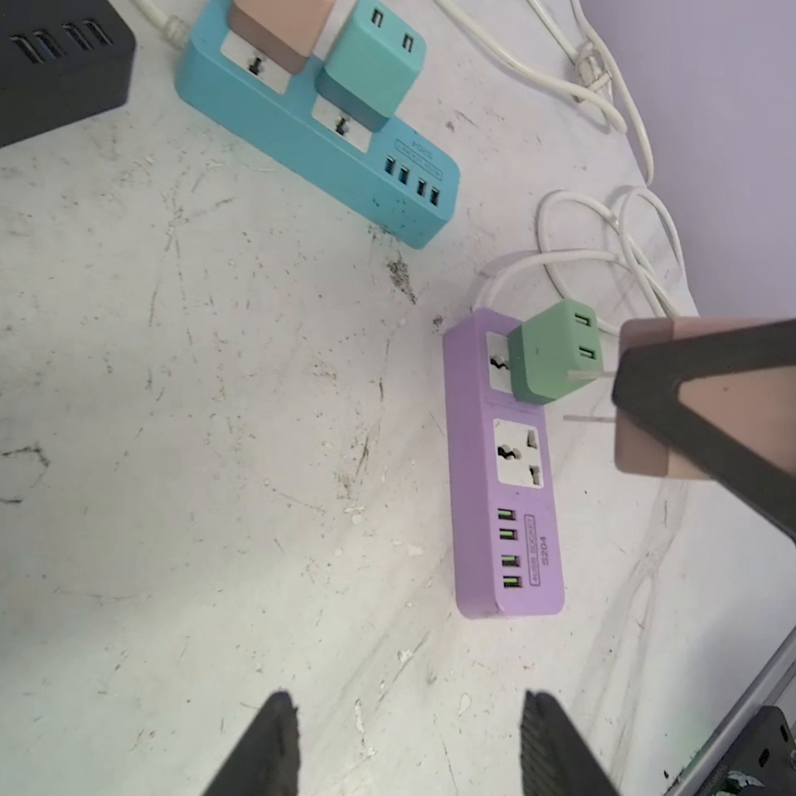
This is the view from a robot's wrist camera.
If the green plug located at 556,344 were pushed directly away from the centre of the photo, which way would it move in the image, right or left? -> Right
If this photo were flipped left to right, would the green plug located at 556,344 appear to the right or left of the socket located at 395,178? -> Left
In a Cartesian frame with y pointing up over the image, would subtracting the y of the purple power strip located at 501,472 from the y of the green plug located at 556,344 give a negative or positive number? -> Positive
